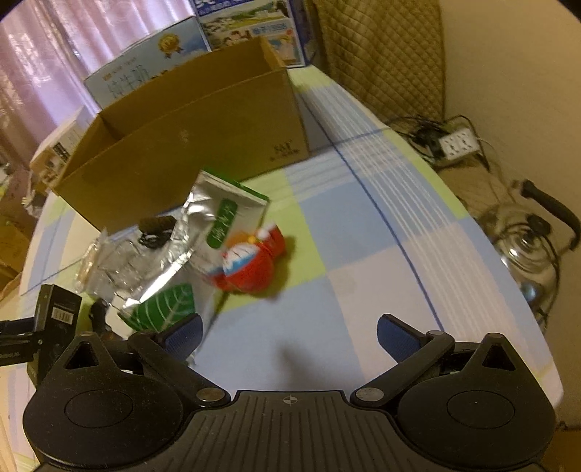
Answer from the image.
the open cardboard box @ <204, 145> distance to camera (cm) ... 28.0
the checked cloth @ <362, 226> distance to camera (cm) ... 26.4
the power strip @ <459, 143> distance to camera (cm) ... 60.5
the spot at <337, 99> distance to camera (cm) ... 39.9
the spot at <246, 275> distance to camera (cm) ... 22.4
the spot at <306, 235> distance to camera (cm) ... 27.4
